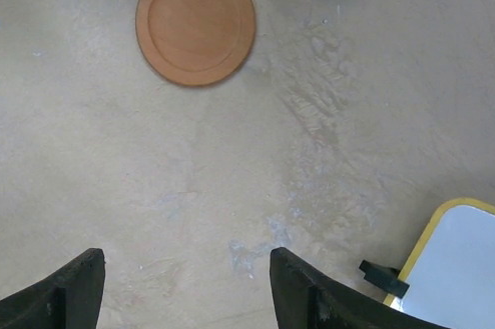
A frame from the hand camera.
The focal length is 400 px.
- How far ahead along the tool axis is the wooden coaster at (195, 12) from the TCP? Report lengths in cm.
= 21.9
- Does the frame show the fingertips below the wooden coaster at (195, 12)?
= yes
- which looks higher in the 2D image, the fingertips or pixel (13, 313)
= the fingertips
